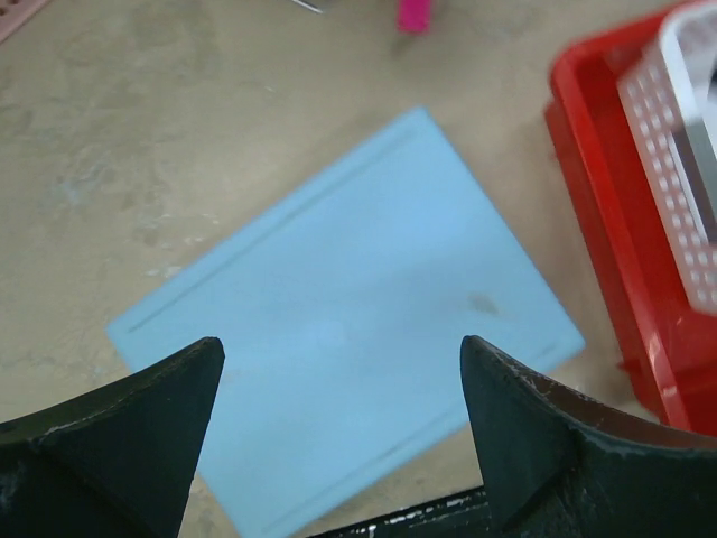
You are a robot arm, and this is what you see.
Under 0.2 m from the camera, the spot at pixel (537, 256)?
Nope.
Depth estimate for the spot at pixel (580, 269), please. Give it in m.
0.357 m.
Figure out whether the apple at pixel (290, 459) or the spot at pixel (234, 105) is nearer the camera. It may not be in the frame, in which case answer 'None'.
None
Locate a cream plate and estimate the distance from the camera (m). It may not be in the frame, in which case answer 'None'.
None
